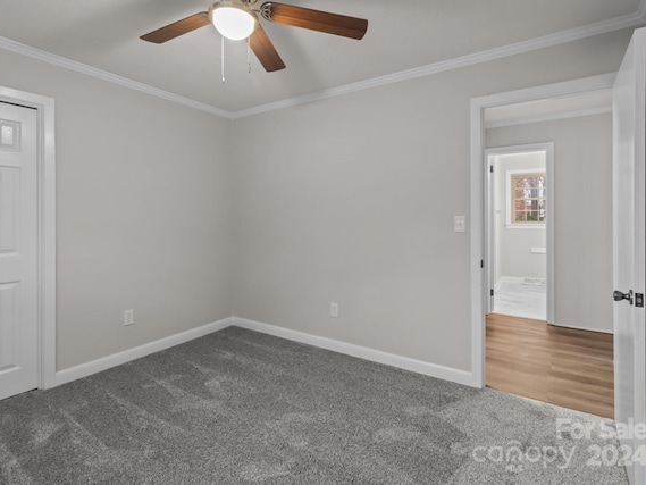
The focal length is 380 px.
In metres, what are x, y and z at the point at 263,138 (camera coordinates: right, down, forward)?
(-0.63, -1.11, 3.99)

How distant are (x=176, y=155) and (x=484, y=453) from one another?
135 inches

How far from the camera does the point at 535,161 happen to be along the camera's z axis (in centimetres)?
727

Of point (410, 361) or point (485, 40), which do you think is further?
point (410, 361)

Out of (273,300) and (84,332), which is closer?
(84,332)

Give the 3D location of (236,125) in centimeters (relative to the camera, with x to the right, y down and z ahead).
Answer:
(-97, -131, 421)

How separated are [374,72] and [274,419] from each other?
8.80 feet

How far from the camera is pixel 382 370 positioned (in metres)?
3.12

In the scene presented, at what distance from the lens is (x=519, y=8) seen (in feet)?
7.15

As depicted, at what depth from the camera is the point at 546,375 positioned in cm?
310

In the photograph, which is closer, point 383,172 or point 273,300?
point 383,172

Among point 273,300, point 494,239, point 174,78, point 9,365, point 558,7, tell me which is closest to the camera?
point 558,7

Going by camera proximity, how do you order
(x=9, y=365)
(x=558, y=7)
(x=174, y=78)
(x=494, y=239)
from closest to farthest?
1. (x=558, y=7)
2. (x=9, y=365)
3. (x=174, y=78)
4. (x=494, y=239)

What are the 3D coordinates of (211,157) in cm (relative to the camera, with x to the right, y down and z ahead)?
(-120, -92, 401)

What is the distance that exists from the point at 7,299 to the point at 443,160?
10.9ft

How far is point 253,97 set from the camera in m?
3.64

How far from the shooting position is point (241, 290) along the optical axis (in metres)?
4.25

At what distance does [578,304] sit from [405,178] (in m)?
2.81

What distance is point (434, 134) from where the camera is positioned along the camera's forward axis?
9.80 ft

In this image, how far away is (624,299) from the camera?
186 centimetres

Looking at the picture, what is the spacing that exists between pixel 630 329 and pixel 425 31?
200cm

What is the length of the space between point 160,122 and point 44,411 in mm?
2494

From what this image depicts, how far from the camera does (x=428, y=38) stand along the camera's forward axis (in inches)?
98.4
